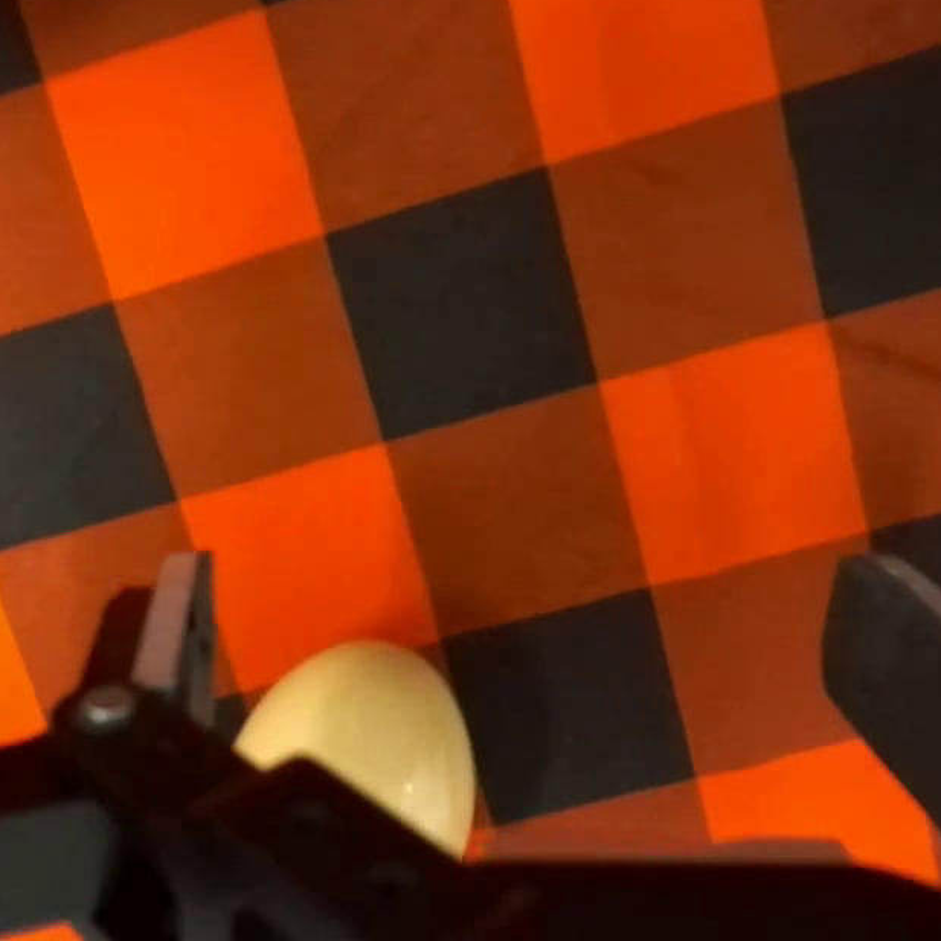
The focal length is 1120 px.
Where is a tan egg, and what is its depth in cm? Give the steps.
Pixel: (360, 711)
Endpoints: (278, 683), (473, 772)
Apparent span = √((473 - 278)² + (772 - 683)²) = 214 px
Real span ≈ 3.7 cm
Distance from the camera = focal length × real span / apparent span = 1120 × 3.7 / 214 = 19.4 cm
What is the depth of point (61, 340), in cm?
21.0
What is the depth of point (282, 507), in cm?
21.4
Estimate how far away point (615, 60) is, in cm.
19.1
